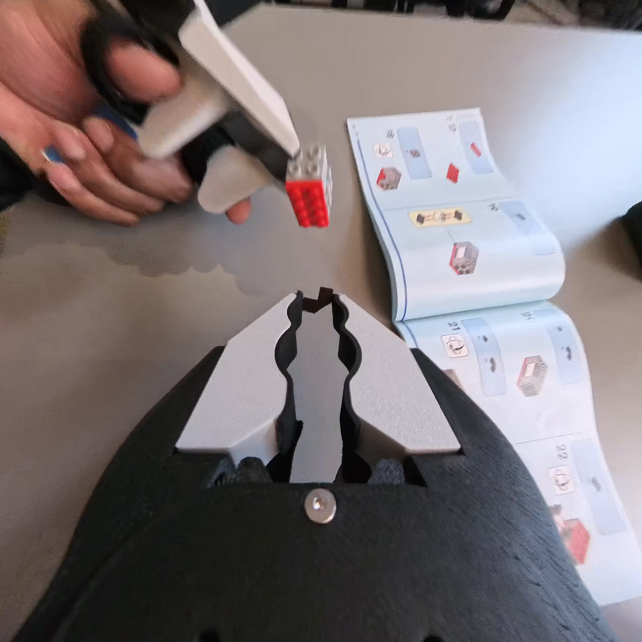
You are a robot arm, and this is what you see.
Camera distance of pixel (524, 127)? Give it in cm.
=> Roughly 25.9 cm.
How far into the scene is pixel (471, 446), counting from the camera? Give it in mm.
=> Roughly 66 mm.
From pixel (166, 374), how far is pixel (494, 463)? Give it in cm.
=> Roughly 18.8 cm.
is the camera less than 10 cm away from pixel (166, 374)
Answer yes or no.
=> No.
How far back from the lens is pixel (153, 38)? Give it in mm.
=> Roughly 118 mm.
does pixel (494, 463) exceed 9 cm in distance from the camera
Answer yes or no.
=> No.
